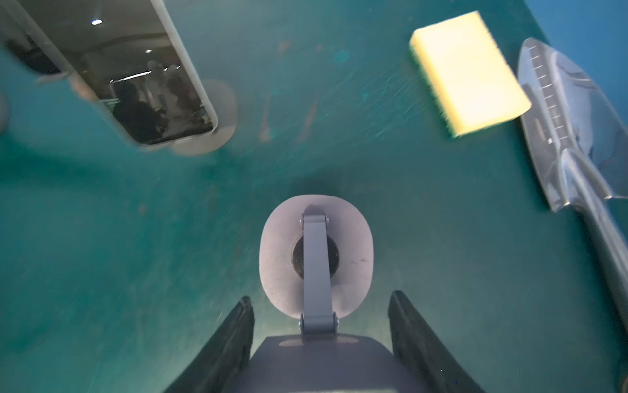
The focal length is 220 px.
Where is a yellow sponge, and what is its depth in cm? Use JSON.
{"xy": [480, 96], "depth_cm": 21.1}
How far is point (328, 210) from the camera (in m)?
0.152
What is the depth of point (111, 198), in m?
0.216
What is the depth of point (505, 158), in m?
0.219
